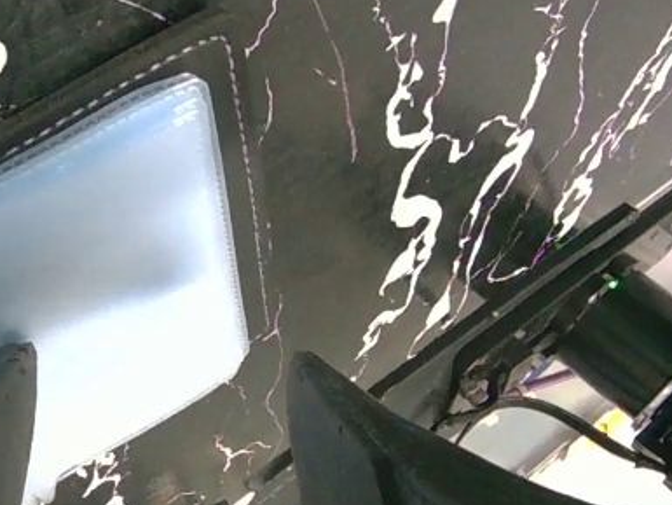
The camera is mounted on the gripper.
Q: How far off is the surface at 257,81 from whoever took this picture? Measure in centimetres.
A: It's 14.6 cm away.
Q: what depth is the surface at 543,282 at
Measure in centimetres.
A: Estimated at 39.1 cm.
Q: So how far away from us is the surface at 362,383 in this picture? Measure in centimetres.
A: 30.8 cm or so.
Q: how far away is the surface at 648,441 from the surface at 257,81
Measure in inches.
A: Estimated: 12.5 in.
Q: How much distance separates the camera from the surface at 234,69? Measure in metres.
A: The surface at 234,69 sits about 0.139 m away.
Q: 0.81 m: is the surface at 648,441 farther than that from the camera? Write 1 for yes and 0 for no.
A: 0
